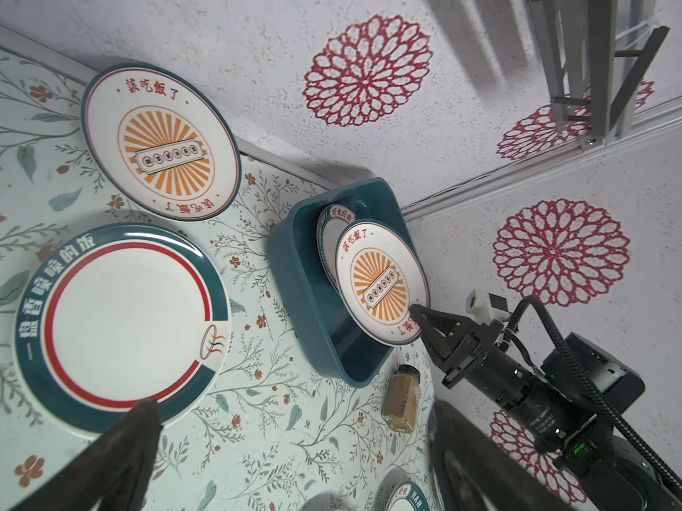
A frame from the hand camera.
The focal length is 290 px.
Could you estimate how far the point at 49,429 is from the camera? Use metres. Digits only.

0.185

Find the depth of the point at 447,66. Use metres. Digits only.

0.416

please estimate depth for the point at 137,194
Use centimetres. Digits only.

26.5

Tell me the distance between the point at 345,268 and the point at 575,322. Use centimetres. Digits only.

52.2

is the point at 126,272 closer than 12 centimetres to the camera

No

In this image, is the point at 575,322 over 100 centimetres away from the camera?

No

